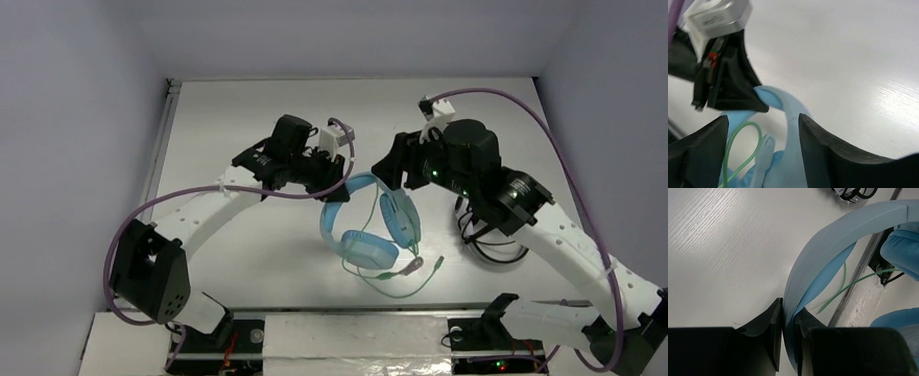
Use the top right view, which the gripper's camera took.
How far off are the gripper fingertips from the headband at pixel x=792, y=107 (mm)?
56 mm

